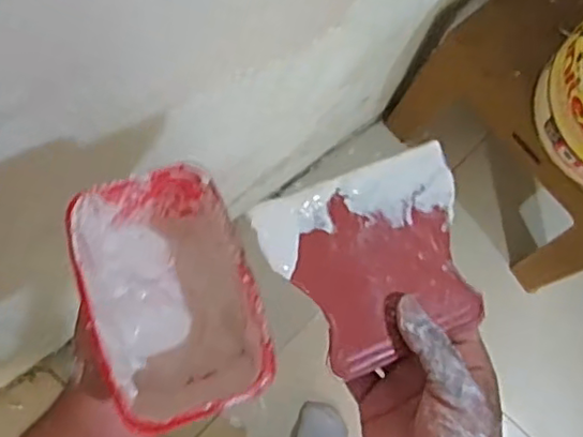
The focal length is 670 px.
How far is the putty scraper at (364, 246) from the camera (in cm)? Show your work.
Edge pixels: (262, 251), (454, 179)
Actual size ≈ 11.8 cm
Size in pixels = √((454 − 262)² + (251 − 179)²) = 205 px
Distance = focal length × actual size / size in pixels = 670 × 11.8 / 205 = 38.6 cm
